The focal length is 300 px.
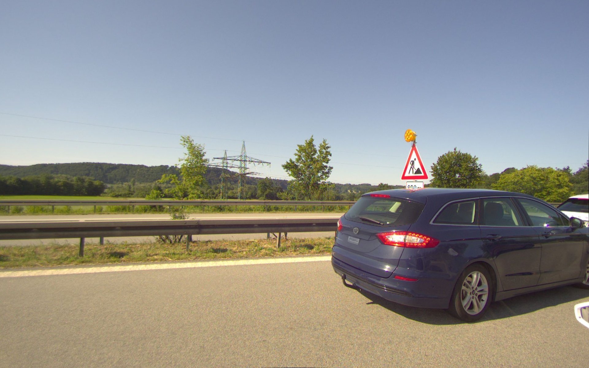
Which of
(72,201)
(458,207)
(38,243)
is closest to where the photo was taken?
(458,207)

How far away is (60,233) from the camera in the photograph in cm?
546

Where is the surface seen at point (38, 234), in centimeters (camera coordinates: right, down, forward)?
(-461, 82, 539)

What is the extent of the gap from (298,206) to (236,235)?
1308 cm

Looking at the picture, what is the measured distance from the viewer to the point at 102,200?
17345 mm

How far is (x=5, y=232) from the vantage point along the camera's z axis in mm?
5258

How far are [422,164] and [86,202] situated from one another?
17687 millimetres

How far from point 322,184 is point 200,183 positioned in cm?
988

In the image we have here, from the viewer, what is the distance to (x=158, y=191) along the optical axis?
69.5 ft

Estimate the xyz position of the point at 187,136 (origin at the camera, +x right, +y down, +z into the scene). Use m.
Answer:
(-8.51, -3.75, 23.58)

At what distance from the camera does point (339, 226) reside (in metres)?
4.06

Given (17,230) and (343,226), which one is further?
(17,230)

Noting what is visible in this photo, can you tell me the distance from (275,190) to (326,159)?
5.77m

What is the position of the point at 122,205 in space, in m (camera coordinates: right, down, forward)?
(-11.76, 1.25, 20.38)

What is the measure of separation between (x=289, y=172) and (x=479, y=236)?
23570mm

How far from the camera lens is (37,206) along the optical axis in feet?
63.9

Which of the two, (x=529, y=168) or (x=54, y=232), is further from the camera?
(x=529, y=168)

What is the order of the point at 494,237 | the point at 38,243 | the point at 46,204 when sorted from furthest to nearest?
the point at 46,204
the point at 38,243
the point at 494,237

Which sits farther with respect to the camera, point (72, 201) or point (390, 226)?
point (72, 201)

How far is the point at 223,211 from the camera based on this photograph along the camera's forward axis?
18574 mm

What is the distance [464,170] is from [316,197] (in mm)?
21562

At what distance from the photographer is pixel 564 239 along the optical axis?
4181mm

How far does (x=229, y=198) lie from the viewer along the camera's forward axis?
19289mm
